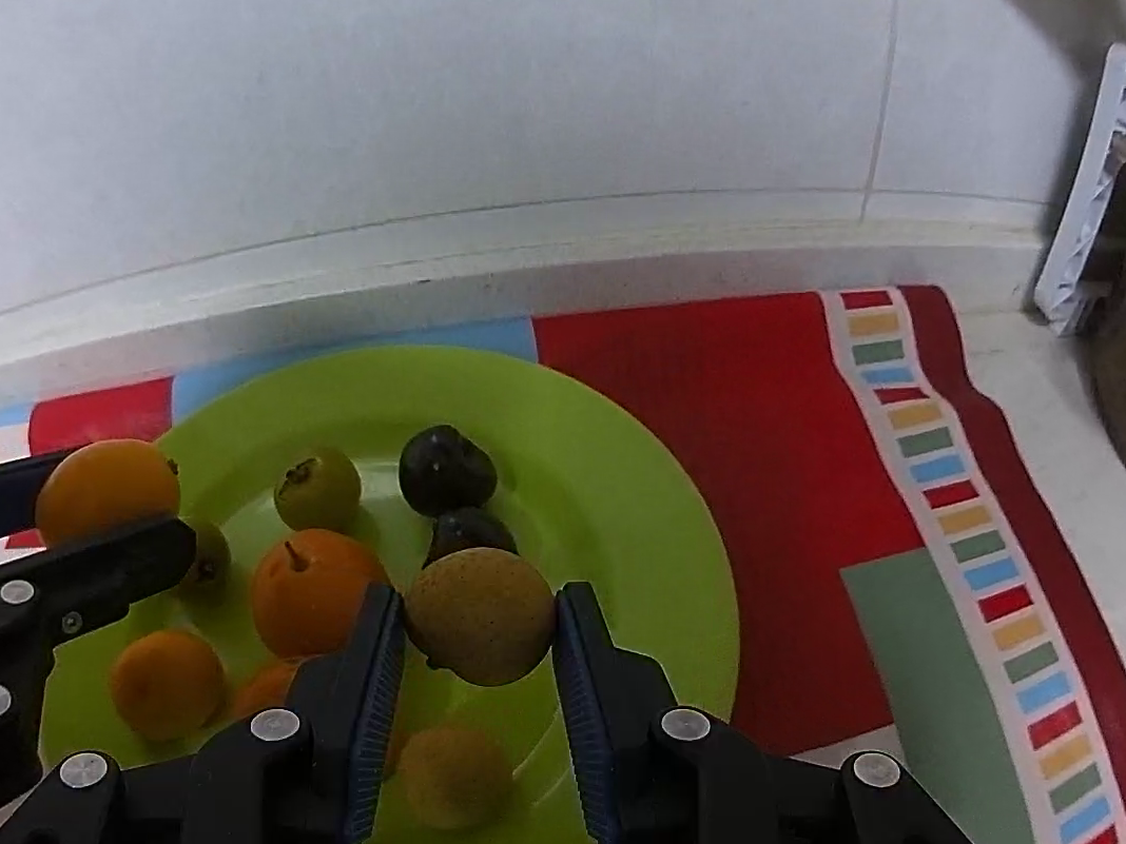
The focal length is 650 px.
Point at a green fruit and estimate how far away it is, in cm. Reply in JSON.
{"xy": [318, 494], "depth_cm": 19.5}
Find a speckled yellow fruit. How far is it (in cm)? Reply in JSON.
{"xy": [453, 770], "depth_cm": 13.3}
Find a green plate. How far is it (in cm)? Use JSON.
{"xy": [594, 499], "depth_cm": 19.6}
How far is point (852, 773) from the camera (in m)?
0.062
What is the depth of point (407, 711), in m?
0.166
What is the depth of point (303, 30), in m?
0.182
